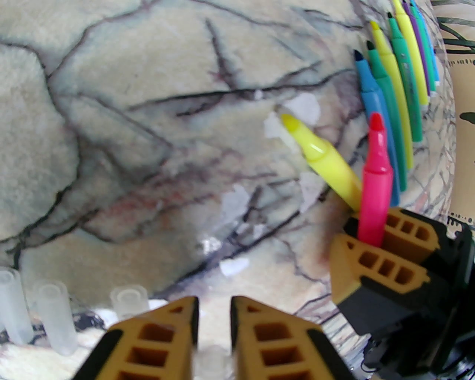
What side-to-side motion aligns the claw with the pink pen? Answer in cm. Right: 7.6 cm.
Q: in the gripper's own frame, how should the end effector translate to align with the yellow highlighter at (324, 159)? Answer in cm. Right: 5.8 cm, then up: 4.3 cm.
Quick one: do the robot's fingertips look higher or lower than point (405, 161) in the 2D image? Lower.
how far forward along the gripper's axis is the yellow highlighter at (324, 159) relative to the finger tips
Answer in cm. 3.8 cm.
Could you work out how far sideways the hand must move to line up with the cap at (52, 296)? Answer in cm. Left: 6.6 cm.
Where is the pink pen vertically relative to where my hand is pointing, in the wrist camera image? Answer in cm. Up: 4.6 cm.
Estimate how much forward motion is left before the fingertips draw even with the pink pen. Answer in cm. 1.9 cm.
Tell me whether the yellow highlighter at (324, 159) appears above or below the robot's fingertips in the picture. Above.
